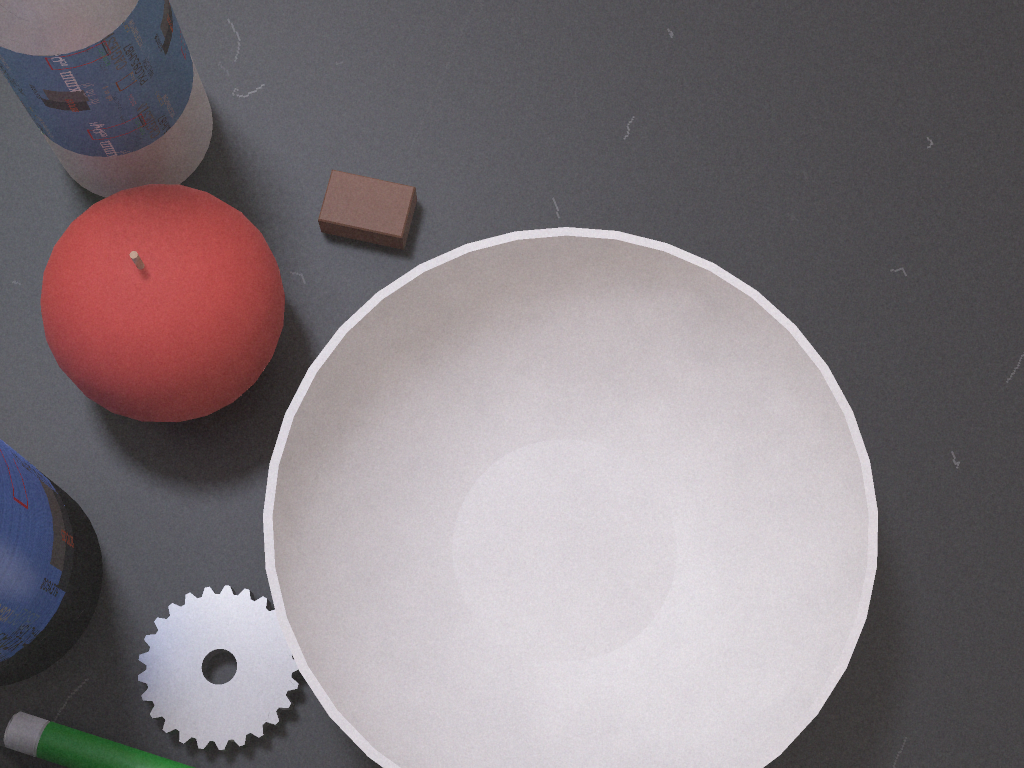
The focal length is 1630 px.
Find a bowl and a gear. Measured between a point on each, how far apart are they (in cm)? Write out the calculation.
Bowl: at (570, 514), depth ~ 57.1 cm
Gear: at (191, 656), depth ~ 55.1 cm
Difference in the image plane ~ 13.7 cm
Depth difference = 57.1 - 55.1 = 2.0 cm
Straight-line distance = sqrt(difference in the image plane**2 + depth difference**2) = sqrt(13.7**2 + 2.0**2) = 13.8 cm
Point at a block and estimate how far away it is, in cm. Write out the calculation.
Position in the image: (367, 209)
Opposite edges: (323, 200), (411, 218)
Span in the image = sqrt((411 - 323)**2 + (218 - 200)**2) = 90 px
Physical span ~ 3.3 cm
Depth = focal length * physical span / span in the image = 1630 * 3.3 / 90 = 59.8 cm
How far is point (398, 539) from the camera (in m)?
0.562
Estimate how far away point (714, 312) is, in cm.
54.8
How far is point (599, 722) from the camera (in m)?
0.543
